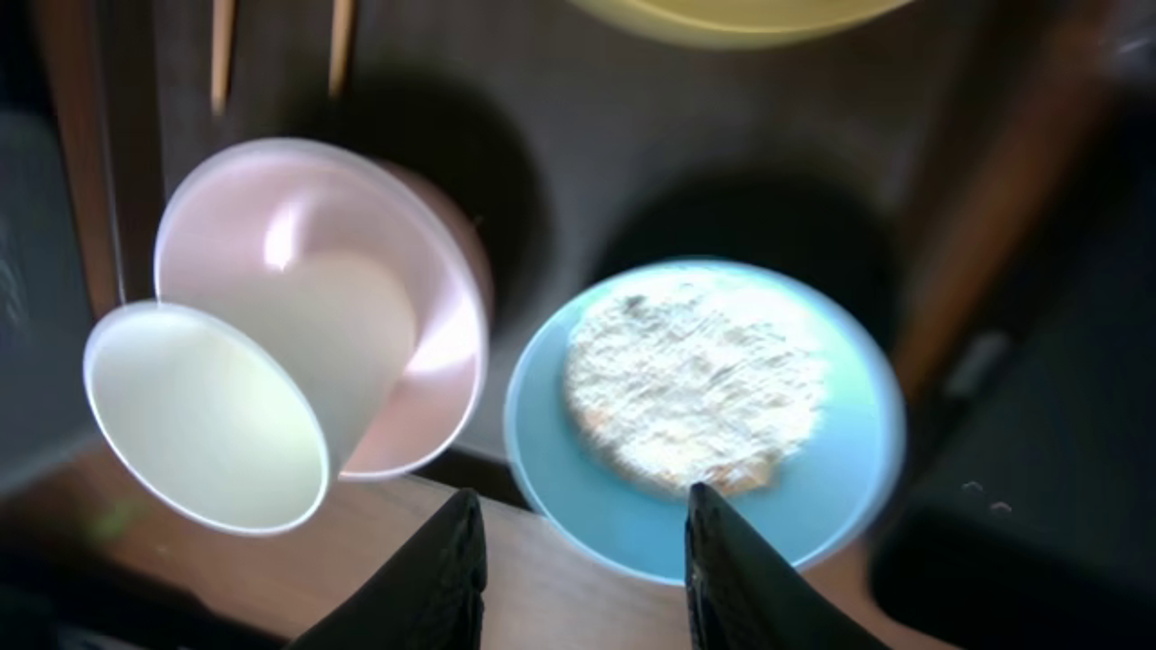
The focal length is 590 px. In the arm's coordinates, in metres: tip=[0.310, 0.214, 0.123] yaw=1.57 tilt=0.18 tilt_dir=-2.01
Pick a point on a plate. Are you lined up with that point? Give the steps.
Plate: pixel (808, 513)
Where the gripper would land: (631, 303)
Gap right in the picture ≈ 0.063 m
Gap up in the picture ≈ -0.062 m
Picture right, in the arm's axes = (cos(yaw), sin(yaw)) = (cos(1.57), sin(1.57)) = (0.001, 1.000)
Picture up, in the arm's axes = (-sin(yaw), cos(yaw)) = (-1.000, 0.001)
Move = gap right × picture right + gap up × picture up = 0.063 × (0.001, 1.000) + (-0.062) × (-1.000, 0.001) = (0.062, 0.063) m
New position = tip + move = (0.310, 0.214) + (0.062, 0.063) = (0.372, 0.277) m
Distance to move = √(0.062² + 0.063²) = 0.088 m
Lined up (within 0.02 m)? 0.088 ≥ 0.02, so no
